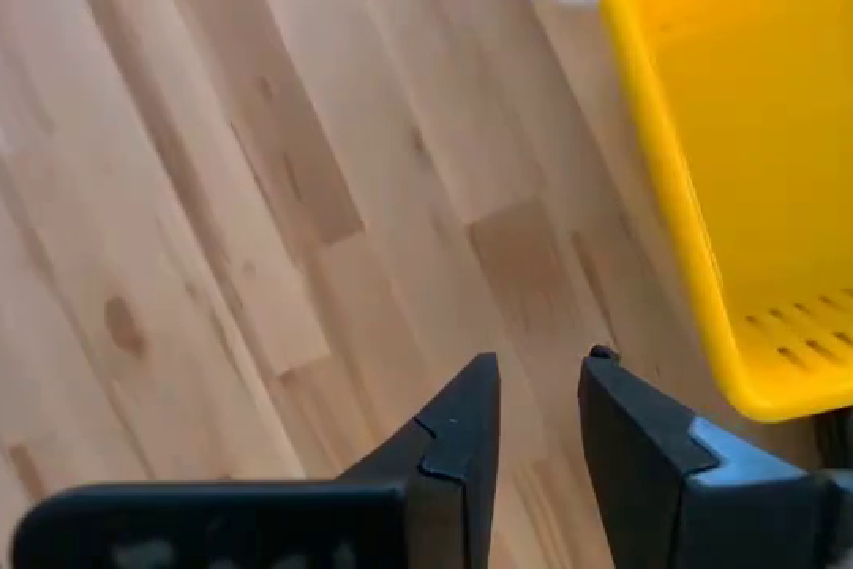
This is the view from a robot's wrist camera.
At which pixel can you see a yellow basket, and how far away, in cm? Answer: (815, 190), 21.6 centimeters
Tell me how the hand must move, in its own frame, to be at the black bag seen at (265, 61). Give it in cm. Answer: No black bag visible
